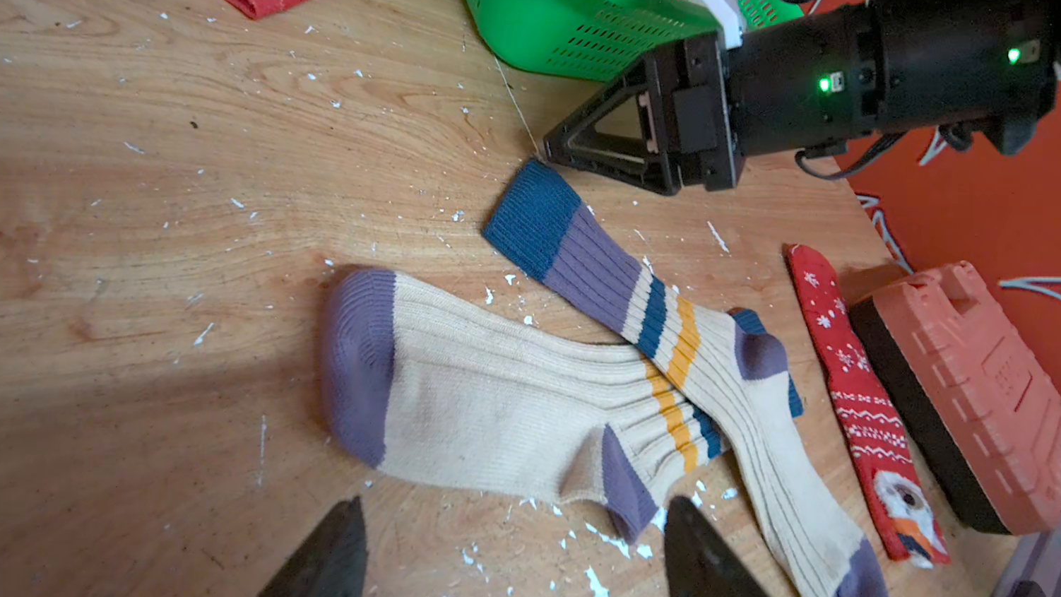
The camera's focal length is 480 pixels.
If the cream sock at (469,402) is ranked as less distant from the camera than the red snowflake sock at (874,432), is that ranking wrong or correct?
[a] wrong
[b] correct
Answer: [b]
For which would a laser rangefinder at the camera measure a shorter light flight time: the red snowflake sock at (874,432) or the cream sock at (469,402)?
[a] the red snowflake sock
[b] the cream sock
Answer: [b]
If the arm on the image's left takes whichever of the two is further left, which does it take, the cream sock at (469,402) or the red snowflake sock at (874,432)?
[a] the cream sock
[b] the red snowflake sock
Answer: [a]
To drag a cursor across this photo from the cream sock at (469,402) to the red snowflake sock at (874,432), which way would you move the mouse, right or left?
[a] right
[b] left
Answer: [a]
